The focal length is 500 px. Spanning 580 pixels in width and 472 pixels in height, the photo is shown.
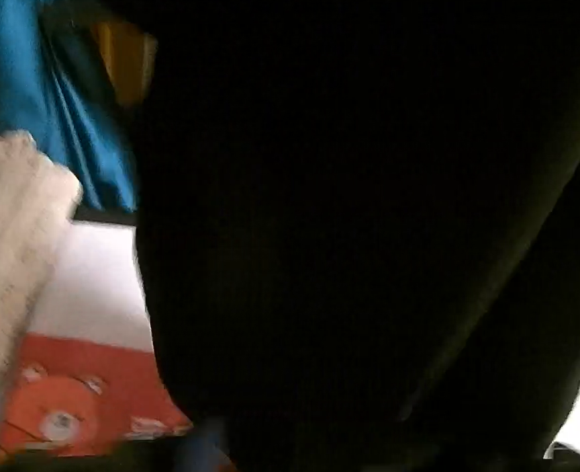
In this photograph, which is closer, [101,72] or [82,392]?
[82,392]

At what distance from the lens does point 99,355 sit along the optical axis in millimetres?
375

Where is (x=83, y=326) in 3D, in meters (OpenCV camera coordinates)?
(-0.176, 0.073, 0.394)

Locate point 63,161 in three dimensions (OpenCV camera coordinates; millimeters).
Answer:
(-262, -93, 537)

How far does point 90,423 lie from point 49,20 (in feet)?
1.280

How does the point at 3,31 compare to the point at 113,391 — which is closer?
the point at 113,391

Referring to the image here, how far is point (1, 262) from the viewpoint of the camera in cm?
36.9

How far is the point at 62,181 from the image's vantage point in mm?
472

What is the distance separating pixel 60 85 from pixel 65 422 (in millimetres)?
368

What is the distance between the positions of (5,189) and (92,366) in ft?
0.625

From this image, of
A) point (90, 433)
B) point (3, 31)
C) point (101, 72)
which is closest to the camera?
point (90, 433)

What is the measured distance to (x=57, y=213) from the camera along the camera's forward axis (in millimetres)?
456

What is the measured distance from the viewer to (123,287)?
43.2 cm

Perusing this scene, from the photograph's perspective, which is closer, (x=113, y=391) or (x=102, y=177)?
(x=113, y=391)

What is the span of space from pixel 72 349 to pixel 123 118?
356mm

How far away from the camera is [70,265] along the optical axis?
0.445 m

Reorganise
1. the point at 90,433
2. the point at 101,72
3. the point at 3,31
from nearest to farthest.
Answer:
1. the point at 90,433
2. the point at 3,31
3. the point at 101,72

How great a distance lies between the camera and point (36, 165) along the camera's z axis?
45.2 centimetres

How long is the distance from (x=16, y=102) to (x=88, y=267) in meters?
0.195

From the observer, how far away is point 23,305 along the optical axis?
37.9cm

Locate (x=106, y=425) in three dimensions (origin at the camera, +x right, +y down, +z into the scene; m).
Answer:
(-0.136, 0.136, 0.330)

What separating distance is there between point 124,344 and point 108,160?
0.951 feet

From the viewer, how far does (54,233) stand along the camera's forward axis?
17.63 inches
